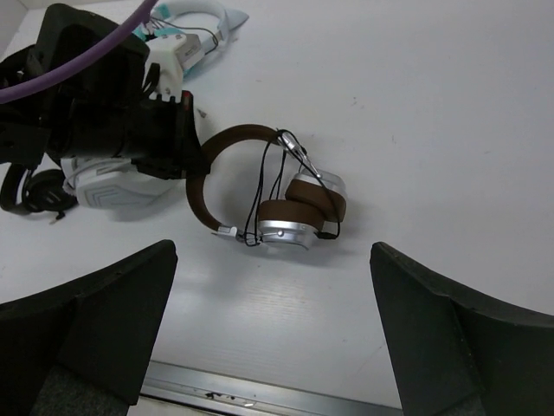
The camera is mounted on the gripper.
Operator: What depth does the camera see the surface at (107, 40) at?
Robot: around 235 millimeters
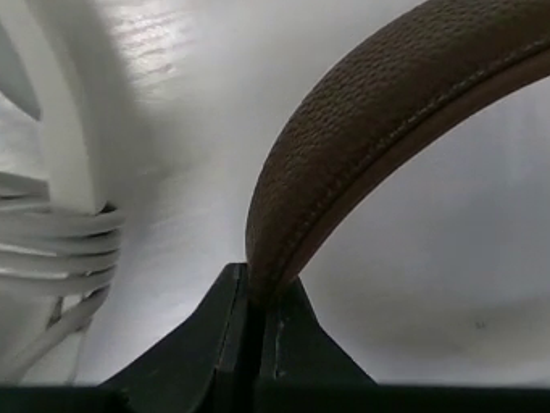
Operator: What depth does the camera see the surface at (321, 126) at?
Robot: around 111 millimeters
